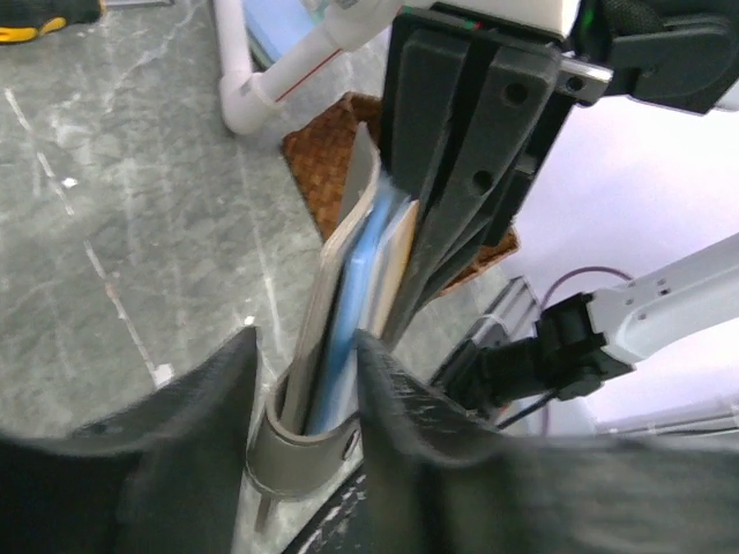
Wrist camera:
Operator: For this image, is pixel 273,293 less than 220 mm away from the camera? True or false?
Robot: False
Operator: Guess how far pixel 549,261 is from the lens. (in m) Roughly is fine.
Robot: 0.81
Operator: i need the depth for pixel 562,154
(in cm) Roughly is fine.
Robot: 74
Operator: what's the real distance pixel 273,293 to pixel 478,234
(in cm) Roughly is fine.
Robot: 19
